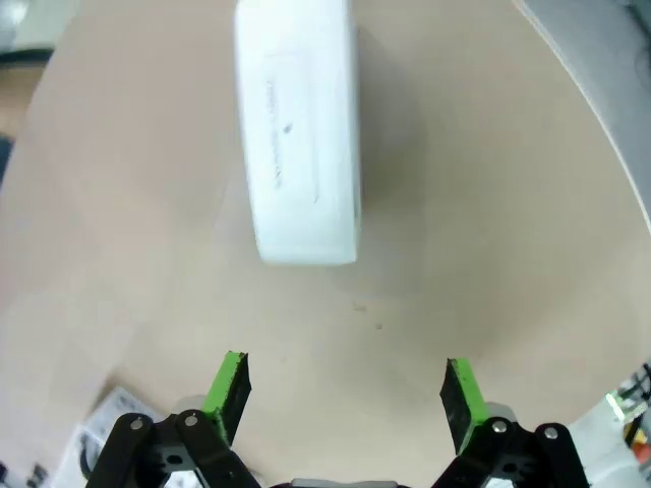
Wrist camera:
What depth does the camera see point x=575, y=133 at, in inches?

It's roughly 7.8 inches from the lens.

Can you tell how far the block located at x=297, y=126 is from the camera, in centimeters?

Approximately 14.9 centimeters.

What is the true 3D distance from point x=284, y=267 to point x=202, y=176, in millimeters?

~84 millimeters

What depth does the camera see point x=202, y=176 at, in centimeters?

Close to 23.2 centimeters.

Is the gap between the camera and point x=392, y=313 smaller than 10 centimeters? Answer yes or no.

no

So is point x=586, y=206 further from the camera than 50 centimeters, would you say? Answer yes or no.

no

